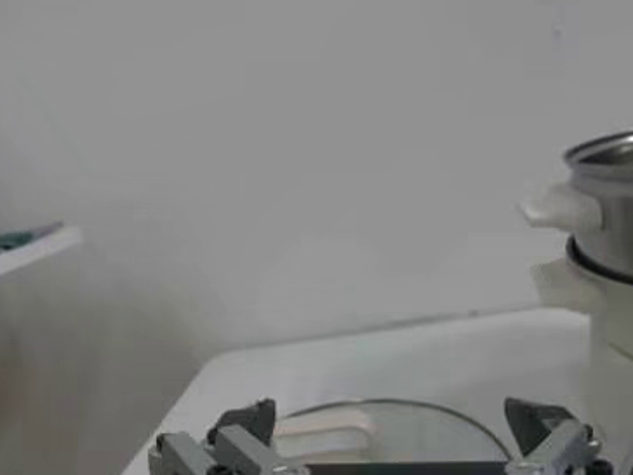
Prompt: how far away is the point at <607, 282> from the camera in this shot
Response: I'd say 0.354 meters.

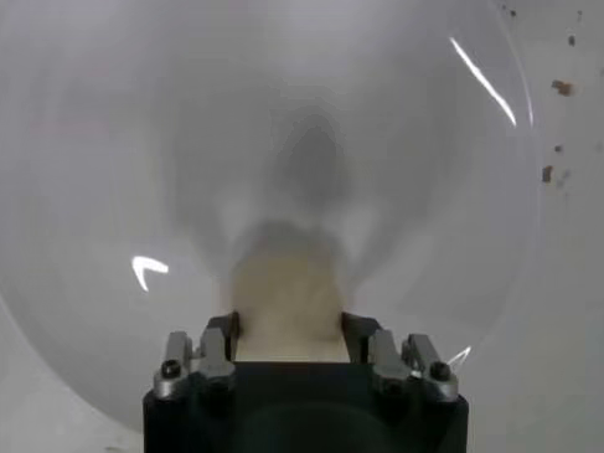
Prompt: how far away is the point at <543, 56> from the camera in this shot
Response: I'd say 0.267 meters.

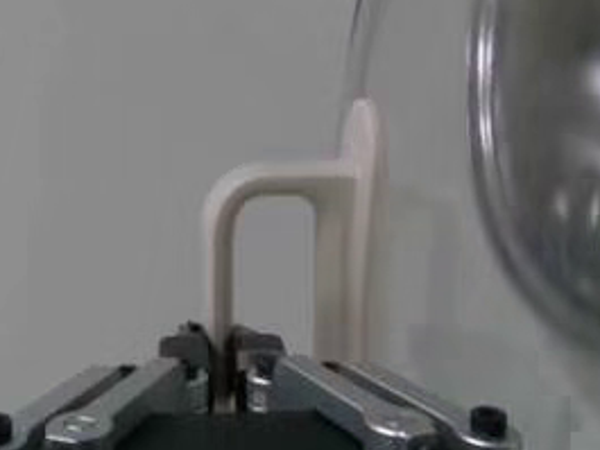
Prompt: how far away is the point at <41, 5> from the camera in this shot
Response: I'd say 0.489 meters.

